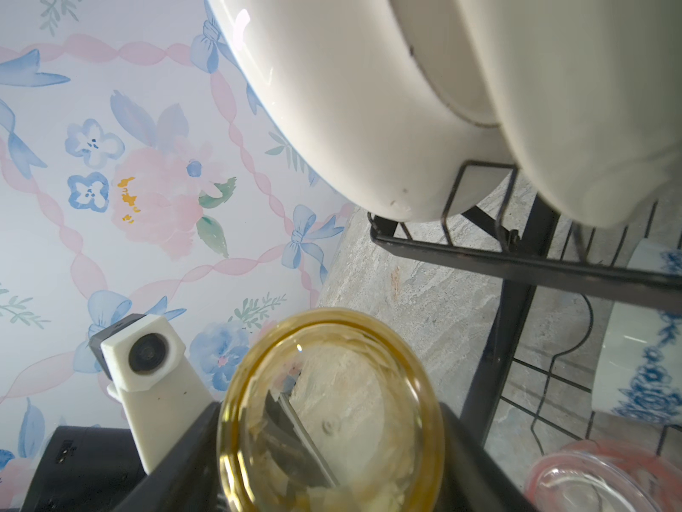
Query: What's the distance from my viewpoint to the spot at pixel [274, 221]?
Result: It's roughly 64 cm from the lens.
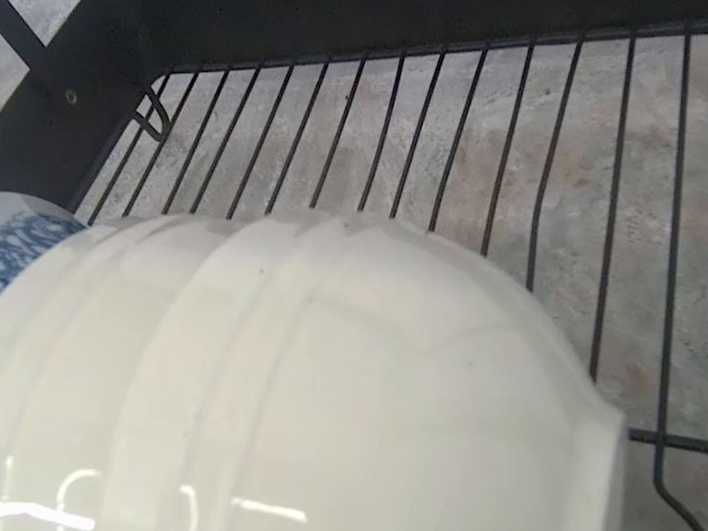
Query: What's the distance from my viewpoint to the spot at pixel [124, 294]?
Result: It's roughly 10 cm from the lens.
